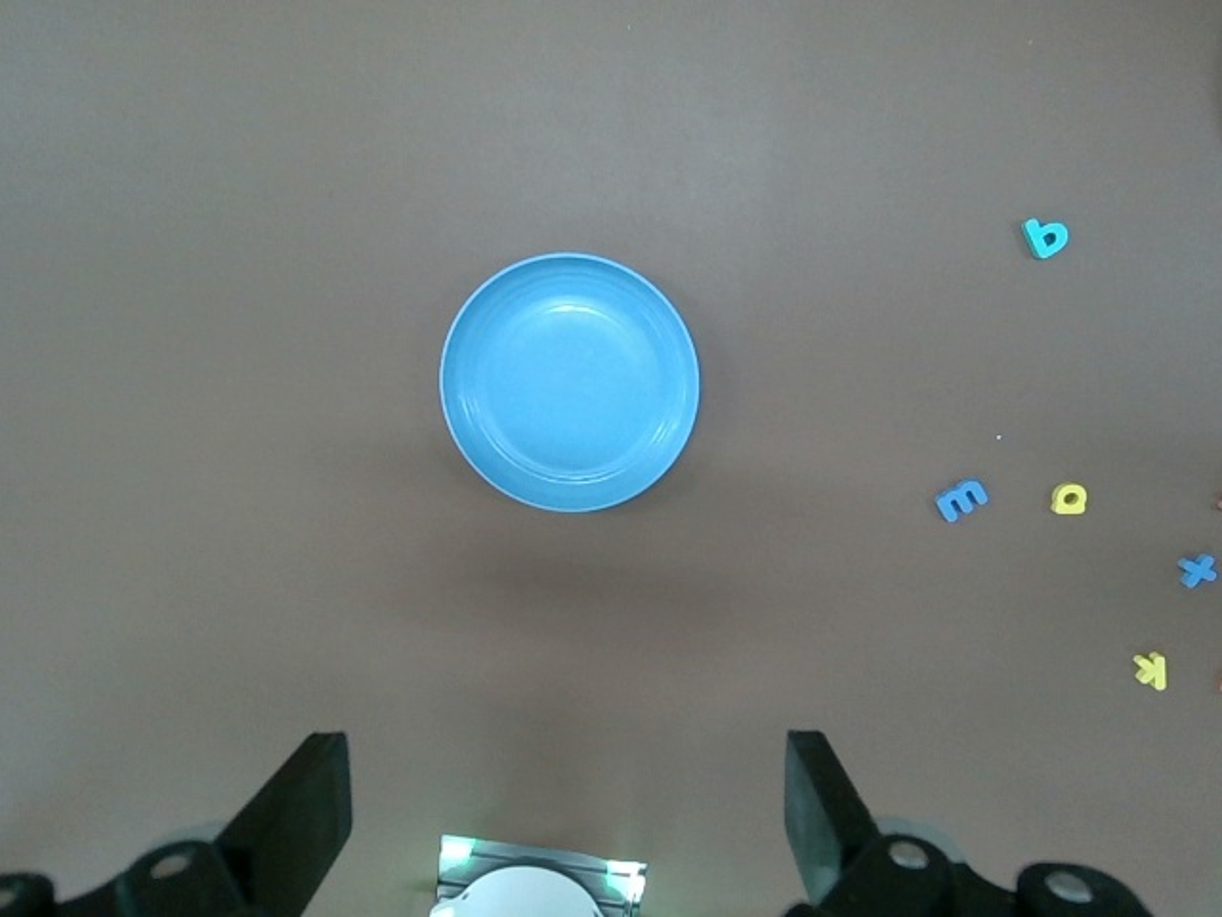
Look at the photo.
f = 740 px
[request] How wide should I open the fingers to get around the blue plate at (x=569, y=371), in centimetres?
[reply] About 19.6 cm.
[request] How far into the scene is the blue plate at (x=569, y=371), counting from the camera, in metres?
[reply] About 0.578 m.
